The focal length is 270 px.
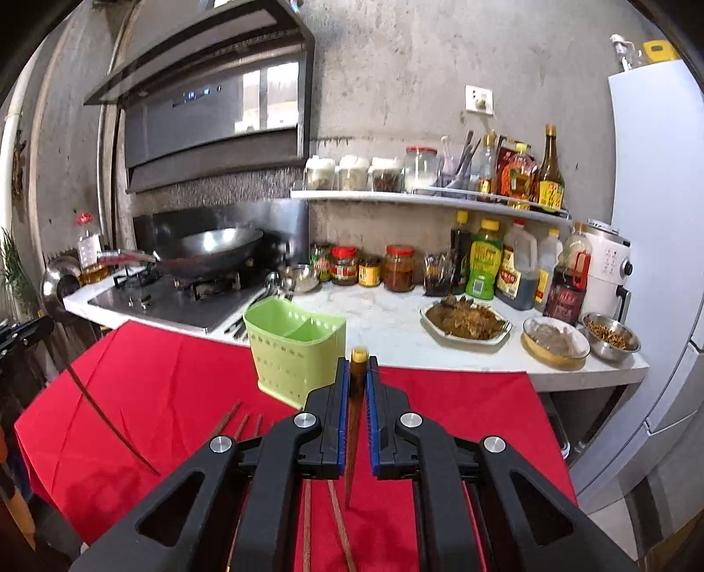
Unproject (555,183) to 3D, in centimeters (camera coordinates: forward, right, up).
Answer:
(53.9, 55.1, 32.3)

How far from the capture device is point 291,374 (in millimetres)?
362

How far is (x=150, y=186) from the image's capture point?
2.729 feet

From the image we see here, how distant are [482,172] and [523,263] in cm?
29.0

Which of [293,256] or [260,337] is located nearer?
[260,337]

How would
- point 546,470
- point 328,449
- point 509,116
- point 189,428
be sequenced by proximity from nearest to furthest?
point 328,449, point 546,470, point 189,428, point 509,116

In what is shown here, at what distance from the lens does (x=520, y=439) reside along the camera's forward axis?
30.9 centimetres

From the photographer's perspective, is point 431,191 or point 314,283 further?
point 314,283

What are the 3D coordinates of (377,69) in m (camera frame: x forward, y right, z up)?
(0.599, 0.068, 0.705)

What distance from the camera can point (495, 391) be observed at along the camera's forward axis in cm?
40.8

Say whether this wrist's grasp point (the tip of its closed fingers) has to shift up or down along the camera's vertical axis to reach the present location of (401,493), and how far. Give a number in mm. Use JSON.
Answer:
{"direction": "down", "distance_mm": 191}

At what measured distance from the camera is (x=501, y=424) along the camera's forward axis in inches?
13.38

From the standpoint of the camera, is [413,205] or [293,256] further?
[293,256]

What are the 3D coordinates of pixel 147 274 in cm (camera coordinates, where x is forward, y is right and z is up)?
(83.2, -81.5, 10.3)

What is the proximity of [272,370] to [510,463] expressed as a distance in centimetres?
37.4

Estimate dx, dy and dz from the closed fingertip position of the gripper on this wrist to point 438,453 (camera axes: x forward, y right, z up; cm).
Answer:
(-7.1, 2.0, -0.2)

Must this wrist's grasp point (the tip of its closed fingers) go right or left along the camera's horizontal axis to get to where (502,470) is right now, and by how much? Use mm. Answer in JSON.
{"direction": "right", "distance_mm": 34}

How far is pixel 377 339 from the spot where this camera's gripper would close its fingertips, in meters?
0.453

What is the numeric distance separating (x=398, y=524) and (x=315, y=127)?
94.1cm

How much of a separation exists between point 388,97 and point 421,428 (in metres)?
0.862

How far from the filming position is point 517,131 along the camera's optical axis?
1.973ft

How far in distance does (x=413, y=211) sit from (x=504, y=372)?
532mm

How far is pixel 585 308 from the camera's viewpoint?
0.560m

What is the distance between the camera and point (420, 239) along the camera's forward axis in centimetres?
80.9

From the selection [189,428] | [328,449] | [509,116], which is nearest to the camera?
[328,449]

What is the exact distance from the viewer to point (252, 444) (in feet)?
0.211

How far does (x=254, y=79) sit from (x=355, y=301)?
784 millimetres
